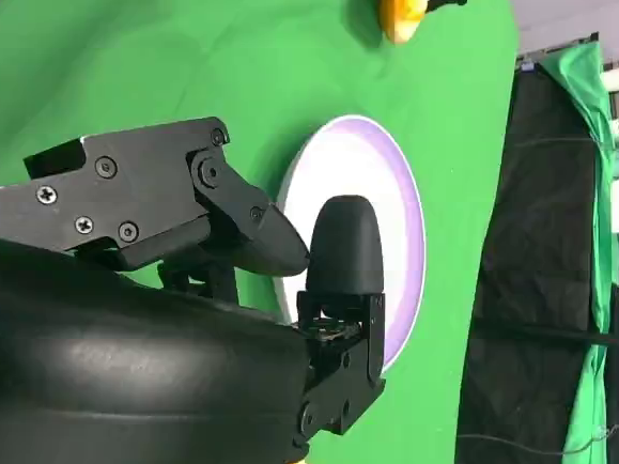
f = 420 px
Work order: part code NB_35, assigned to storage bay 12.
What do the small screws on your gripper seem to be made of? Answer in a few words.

Some kind of metal.

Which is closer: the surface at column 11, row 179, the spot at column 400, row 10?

the surface at column 11, row 179

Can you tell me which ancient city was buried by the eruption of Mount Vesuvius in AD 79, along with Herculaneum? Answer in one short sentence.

Pompeii was buried by that eruption.

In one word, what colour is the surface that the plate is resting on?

Green

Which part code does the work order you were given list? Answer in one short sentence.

The work order lists part code NB_35.

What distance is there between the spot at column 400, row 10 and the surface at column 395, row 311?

25.5 centimeters

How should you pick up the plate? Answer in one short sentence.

Grip it gently by the rim and keep it level as you lift.

